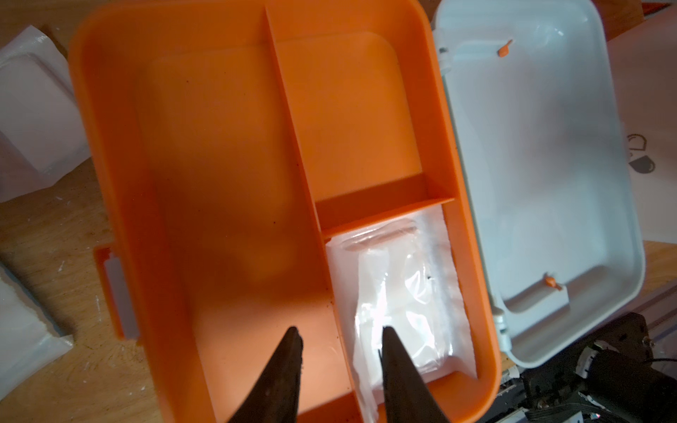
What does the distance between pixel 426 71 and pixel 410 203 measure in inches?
2.66

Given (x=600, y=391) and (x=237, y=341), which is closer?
(x=237, y=341)

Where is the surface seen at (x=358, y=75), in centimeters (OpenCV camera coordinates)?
(0.9, -7.0, 13.7)

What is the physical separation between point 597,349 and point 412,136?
1.210 feet

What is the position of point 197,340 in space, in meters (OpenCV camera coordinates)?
(-0.074, 0.065, 0.120)

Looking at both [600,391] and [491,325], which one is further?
[600,391]

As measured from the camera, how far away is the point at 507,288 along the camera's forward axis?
16.8 cm

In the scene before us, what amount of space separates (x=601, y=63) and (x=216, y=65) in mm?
275

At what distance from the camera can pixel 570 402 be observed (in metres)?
0.282

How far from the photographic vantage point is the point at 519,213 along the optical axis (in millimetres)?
175

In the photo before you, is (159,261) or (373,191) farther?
(373,191)

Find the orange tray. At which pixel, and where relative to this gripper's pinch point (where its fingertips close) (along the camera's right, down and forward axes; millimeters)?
(220, 146), offset (-64, -79, 28)

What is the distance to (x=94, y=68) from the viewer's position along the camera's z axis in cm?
9.5

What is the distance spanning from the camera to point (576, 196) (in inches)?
7.67

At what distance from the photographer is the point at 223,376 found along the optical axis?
123mm

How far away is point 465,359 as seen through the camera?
141mm

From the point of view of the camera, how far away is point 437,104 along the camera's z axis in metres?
0.125

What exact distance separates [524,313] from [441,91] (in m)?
0.158
